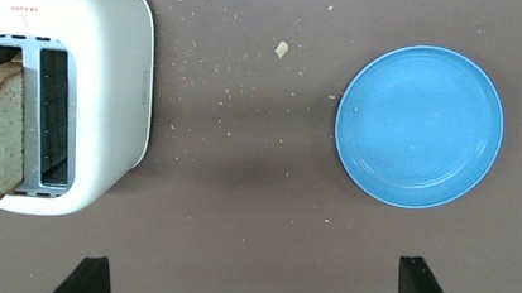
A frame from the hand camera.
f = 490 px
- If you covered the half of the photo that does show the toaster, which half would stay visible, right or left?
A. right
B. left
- A
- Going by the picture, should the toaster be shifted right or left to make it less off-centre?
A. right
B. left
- A
